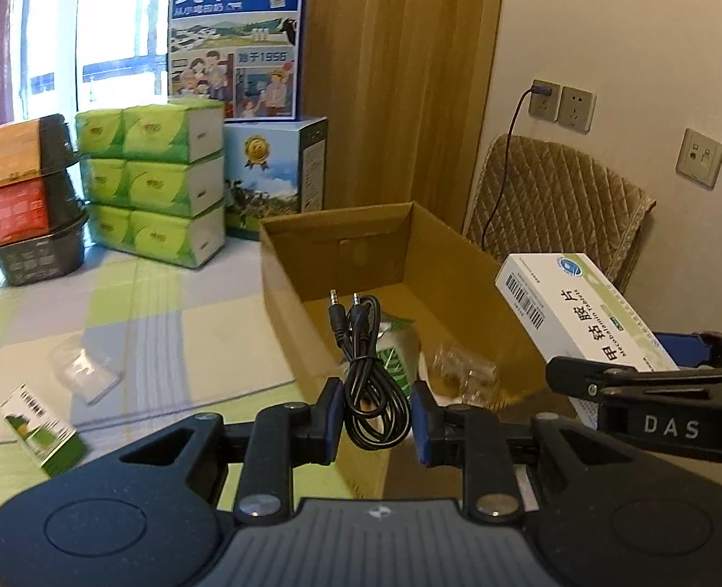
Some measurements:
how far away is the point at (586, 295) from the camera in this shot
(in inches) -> 8 inches
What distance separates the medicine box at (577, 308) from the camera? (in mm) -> 199 millimeters
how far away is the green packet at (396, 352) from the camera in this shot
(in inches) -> 16 inches
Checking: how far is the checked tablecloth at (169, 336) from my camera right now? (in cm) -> 46 centimeters
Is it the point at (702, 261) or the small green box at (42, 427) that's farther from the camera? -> The point at (702, 261)
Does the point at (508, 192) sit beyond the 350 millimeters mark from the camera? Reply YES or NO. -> YES
